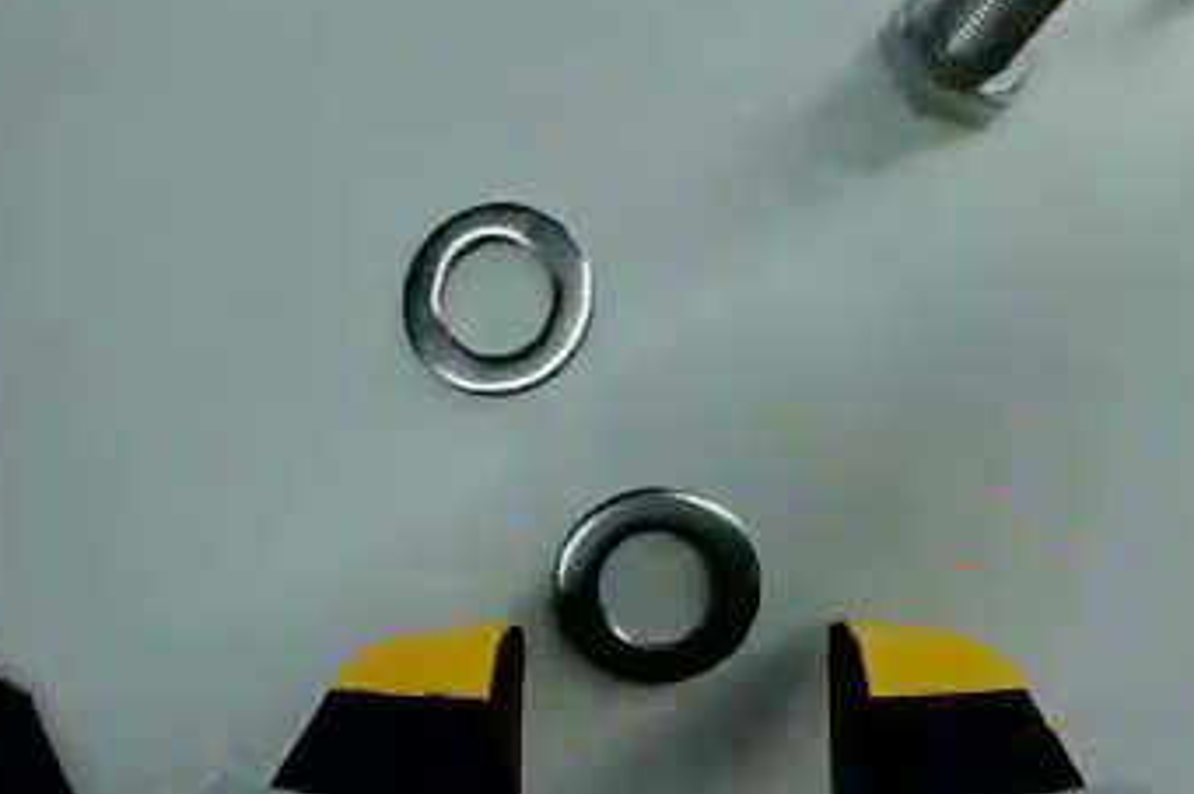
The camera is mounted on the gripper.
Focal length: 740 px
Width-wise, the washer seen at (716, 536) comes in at 37 mm.
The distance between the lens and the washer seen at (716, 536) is 130 mm.
